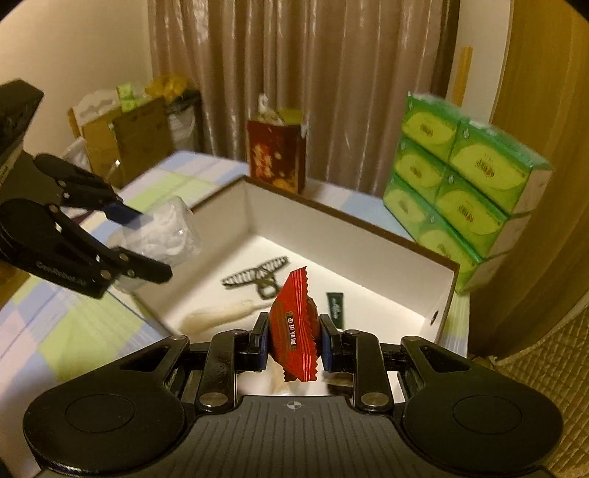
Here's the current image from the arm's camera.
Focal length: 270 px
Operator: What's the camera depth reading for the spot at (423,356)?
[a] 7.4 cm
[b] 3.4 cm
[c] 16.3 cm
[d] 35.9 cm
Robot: a
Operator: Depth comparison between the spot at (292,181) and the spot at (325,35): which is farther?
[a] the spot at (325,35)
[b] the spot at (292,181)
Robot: a
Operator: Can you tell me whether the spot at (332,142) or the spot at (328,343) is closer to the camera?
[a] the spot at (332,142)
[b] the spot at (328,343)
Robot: b
